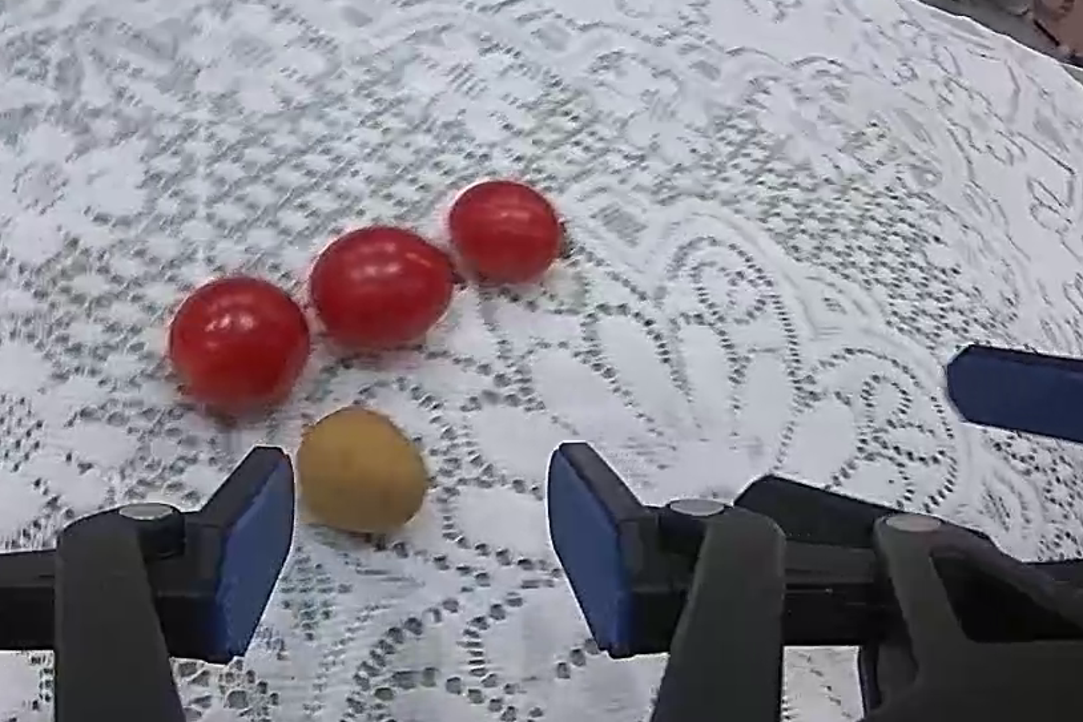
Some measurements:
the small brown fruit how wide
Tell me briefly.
It measures about 2.9 centimeters.
